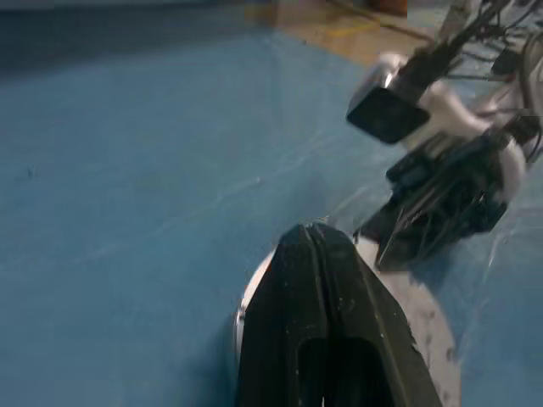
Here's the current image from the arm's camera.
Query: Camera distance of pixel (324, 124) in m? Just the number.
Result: 0.357
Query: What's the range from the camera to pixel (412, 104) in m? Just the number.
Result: 0.190
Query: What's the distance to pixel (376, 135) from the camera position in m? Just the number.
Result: 0.214
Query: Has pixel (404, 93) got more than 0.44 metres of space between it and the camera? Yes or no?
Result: no
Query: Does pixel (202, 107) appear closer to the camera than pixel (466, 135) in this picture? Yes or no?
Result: no
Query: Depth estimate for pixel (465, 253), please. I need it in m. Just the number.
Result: 0.241
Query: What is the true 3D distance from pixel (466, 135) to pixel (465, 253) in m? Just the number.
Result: 0.096
